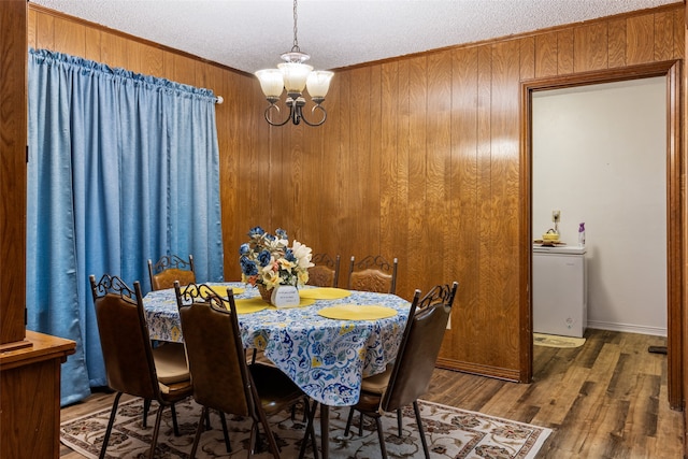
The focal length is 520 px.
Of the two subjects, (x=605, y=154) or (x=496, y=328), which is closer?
(x=496, y=328)

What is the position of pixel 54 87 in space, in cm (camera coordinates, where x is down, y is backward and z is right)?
(-89, -323, -181)

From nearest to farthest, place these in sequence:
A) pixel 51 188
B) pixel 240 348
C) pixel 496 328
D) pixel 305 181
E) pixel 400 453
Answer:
pixel 240 348, pixel 400 453, pixel 51 188, pixel 496 328, pixel 305 181

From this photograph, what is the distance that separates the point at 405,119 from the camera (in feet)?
13.9

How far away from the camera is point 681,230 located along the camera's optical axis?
3193 millimetres

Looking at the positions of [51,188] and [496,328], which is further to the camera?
[496,328]

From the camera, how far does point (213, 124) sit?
170 inches

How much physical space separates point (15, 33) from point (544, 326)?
5.00m

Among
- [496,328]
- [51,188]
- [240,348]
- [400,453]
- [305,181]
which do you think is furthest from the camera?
[305,181]

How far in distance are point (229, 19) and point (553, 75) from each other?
2.26 metres

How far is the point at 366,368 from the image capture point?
7.52 feet

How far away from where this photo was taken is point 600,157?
17.8 feet

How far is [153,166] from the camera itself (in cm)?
386

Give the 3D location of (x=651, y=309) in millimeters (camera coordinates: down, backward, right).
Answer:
(803, -5215, 3110)

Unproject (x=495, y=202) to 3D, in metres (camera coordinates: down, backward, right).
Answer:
(-0.20, -3.85, 1.13)

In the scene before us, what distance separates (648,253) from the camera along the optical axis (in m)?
5.23

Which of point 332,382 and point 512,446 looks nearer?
point 332,382

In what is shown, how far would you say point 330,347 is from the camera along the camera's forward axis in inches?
87.4

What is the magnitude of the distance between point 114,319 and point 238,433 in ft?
3.28

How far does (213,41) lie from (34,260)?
197 cm

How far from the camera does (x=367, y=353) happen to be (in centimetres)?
229

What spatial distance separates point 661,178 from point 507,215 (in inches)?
94.1

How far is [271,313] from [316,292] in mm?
630
